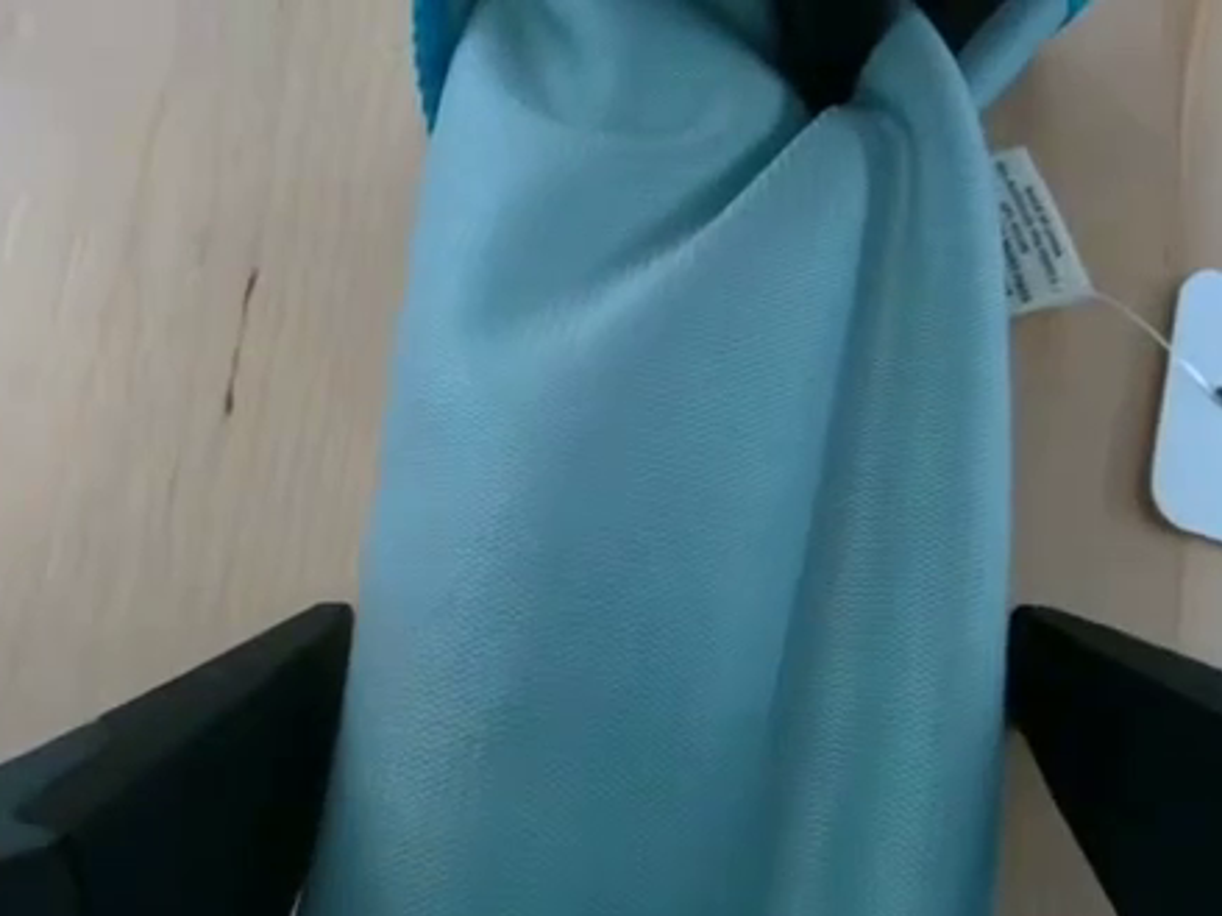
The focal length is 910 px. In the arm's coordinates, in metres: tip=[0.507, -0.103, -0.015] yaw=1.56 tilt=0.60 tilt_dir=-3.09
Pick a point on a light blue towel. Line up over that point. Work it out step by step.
Light blue towel: at (666, 794)
Going straight down, the gripper lands at: (663, 657)
Error right in the picture ~ 0.000 m
Error up in the picture ~ -0.014 m
Picture right, in the arm's axes = (cos(yaw), sin(yaw)) = (cos(1.56), sin(1.56)) = (0.011, 1.000)
Picture up, in the arm's axes = (-sin(yaw), cos(yaw)) = (-1.000, 0.011)
Move = error right * picture right + error up * picture up = 0.000 * (0.011, 1.000) + (-0.014) * (-1.000, 0.011) = (0.014, 0.000) m
Goal = tip + move = (0.507, -0.103) + (0.014, 0.000) = (0.521, -0.103) m
Length of the move = sqrt(0.014**2 + 0.000**2) = 0.014 m
Already lined up (within 0.02 m)? 0.014 < 0.02, so yes
